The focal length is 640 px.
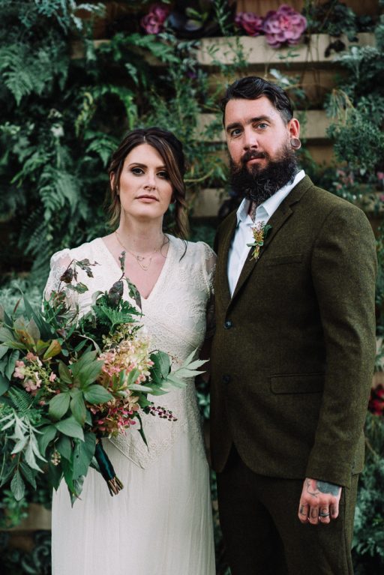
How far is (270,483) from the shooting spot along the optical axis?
2268 mm

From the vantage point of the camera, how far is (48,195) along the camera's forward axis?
3.65 meters

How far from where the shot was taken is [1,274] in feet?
13.3

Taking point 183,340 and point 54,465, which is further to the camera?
point 183,340

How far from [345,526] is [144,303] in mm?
1105

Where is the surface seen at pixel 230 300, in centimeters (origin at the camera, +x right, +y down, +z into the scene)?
(14, 5, 238)

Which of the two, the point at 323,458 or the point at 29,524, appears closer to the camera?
the point at 323,458

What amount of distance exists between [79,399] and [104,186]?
6.92ft

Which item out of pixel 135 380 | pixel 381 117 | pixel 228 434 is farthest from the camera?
pixel 381 117

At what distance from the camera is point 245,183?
248 centimetres

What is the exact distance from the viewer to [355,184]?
3609mm

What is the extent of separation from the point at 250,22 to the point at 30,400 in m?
2.83

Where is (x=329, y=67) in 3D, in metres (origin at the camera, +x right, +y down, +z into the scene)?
(0.85, -1.36, 3.93)

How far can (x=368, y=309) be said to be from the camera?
210 centimetres

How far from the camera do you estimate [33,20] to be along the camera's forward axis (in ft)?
12.1

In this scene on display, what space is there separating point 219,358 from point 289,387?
11.5 inches

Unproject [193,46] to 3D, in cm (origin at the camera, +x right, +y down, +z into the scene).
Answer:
(1, -145, 384)

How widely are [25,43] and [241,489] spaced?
2.87 meters

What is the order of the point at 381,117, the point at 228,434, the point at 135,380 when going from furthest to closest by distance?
1. the point at 381,117
2. the point at 228,434
3. the point at 135,380

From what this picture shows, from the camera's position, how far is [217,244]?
9.45ft

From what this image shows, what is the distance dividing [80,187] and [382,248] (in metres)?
1.77

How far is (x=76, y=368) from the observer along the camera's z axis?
6.66 ft

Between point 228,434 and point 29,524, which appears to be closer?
point 228,434
